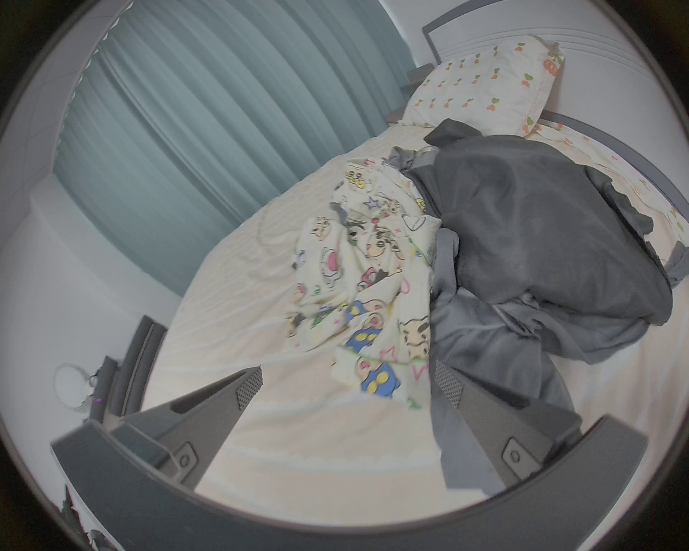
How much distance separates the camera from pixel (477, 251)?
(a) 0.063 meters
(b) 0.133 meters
b
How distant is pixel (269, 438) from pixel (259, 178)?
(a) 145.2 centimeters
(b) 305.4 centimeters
a
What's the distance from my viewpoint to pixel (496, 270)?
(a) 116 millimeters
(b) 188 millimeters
a
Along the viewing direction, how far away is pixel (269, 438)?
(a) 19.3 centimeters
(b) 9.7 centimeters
a
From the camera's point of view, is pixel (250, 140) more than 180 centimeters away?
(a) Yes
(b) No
b
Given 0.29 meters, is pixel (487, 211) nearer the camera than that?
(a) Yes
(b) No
a
